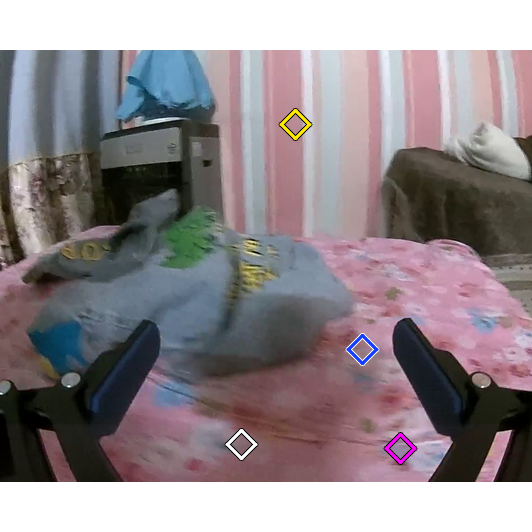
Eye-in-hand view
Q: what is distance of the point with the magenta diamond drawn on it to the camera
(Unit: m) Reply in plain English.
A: It's 0.160 m away.
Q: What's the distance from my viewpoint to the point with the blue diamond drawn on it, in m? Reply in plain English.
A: Estimated at 0.271 m.
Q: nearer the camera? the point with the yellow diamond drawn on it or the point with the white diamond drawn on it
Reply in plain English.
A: The point with the white diamond drawn on it, by the look of it.
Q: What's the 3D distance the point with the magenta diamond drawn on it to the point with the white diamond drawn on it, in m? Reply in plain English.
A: Roughly 0.118 m.
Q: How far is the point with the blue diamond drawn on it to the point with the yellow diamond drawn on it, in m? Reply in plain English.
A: Roughly 0.906 m.
